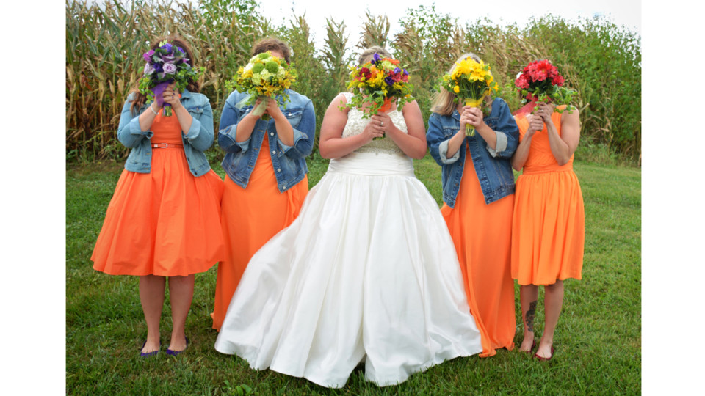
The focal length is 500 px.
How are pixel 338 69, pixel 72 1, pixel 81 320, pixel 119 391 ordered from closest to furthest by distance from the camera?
pixel 119 391
pixel 81 320
pixel 72 1
pixel 338 69

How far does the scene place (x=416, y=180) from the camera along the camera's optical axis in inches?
143

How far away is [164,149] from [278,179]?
0.83m

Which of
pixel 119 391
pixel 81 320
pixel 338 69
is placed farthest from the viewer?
pixel 338 69

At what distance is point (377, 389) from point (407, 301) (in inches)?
22.4

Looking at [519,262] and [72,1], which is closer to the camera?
[519,262]

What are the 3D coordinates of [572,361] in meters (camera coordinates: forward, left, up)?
(3.57, -1.57, -1.17)

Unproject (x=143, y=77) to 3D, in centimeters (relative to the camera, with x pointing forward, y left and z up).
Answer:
(335, 140, 81)

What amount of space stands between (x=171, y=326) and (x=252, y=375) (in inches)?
47.6

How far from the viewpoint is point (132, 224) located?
3.38 m

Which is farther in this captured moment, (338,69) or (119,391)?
(338,69)

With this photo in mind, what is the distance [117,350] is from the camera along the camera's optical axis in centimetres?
373

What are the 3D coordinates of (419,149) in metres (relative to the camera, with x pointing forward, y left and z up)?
(3.53, -0.47, 0.34)

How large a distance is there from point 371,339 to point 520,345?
139cm

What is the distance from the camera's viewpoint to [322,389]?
3.11m

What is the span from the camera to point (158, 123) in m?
3.48

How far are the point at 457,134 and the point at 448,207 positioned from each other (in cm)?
61

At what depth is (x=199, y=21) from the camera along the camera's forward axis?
32.5ft

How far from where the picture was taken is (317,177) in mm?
9055

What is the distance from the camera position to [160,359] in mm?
3568

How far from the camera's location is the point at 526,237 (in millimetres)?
3564

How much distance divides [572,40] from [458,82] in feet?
44.0

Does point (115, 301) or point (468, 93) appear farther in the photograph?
point (115, 301)
